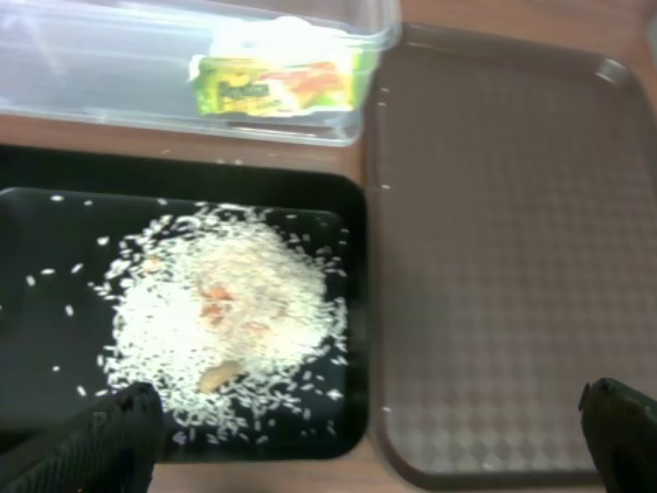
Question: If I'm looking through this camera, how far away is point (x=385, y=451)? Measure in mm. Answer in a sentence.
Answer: Point (x=385, y=451) lies at roughly 284 mm from the camera.

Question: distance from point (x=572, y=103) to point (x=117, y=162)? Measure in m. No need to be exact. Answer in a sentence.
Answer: distance from point (x=572, y=103) to point (x=117, y=162) is roughly 0.42 m

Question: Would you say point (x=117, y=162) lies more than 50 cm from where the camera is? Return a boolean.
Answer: false

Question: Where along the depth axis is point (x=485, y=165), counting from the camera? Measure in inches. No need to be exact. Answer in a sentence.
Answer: Point (x=485, y=165) lies at roughly 15 in from the camera.

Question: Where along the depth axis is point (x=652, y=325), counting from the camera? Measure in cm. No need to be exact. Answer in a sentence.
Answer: The camera sees point (x=652, y=325) at a depth of 34 cm.

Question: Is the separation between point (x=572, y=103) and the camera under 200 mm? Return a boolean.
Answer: false

